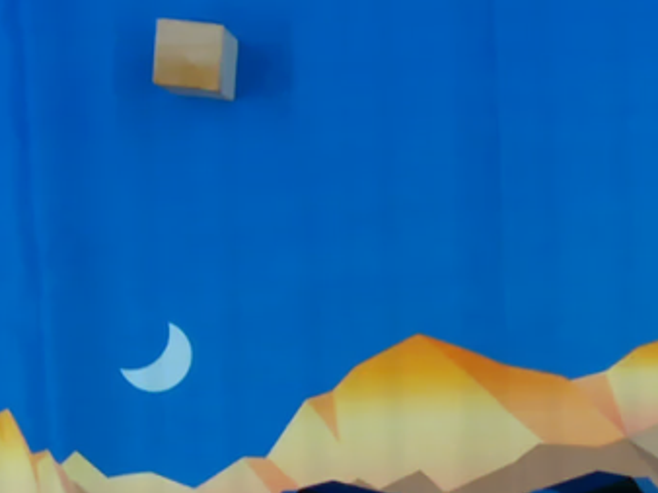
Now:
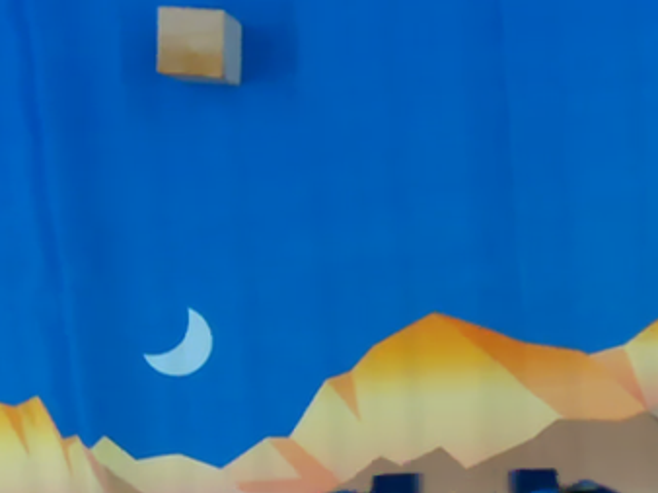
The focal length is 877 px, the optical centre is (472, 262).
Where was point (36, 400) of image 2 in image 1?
[6, 413]
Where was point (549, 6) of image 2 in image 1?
[541, 38]
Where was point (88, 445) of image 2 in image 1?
[59, 460]
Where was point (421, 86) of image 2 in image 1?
[413, 110]
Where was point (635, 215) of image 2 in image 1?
[619, 243]
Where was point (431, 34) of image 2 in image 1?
[425, 59]
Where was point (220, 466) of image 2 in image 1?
[194, 486]
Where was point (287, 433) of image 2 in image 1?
[264, 453]
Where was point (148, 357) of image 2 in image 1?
[125, 372]
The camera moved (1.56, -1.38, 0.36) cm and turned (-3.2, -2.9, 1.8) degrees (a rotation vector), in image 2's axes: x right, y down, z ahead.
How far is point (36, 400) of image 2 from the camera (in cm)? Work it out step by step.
In image 1: (6, 413)
Lens distortion: small
Corrected for the turn = (6, 413) rotated by (3.2, 2.9, -1.8) degrees = (69, 373)
Disparity in x = 69 - 36 = 33 px
Pixels from centre = 69 - 472 = -403 px
Depth = (focal length * move right - pixels from centre * move ahead) / disparity = (877 * 1.56 - (-403) * 0.36) / 33 = (1368.12 - (-145.08)) / 33 = 1513.2 / 33 = 45.9 cm
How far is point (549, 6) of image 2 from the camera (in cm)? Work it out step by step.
In image 1: (541, 38)
Lens distortion: small
Corrected for the turn = (541, 38) rotated by (3.2, 2.9, -1.8) degrees = (579, -19)
Disparity in x = 579 - 549 = 30 px
Pixels from centre = 579 - 472 = 107 px
Depth = (focal length * move right - pixels from centre * move ahead) / disparity = (877 * 1.56 - 107 * 0.36) / 30 = (1368.12 - 38.52) / 30 = 1329.6 / 30 = 44.3 cm
